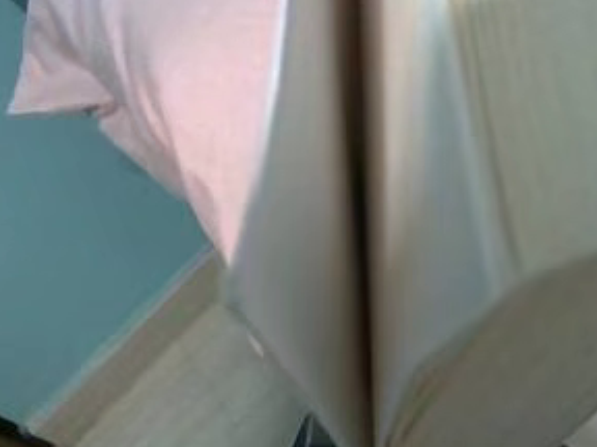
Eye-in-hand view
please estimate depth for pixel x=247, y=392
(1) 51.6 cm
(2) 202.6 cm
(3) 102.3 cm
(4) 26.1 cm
3
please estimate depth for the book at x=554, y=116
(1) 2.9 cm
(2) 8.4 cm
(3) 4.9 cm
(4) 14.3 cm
3
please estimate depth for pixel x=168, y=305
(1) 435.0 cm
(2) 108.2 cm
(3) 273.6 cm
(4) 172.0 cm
2
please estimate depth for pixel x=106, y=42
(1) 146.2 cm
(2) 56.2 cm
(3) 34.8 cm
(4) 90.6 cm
2
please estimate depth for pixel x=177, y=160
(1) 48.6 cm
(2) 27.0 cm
1
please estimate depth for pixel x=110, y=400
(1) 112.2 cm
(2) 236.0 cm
1
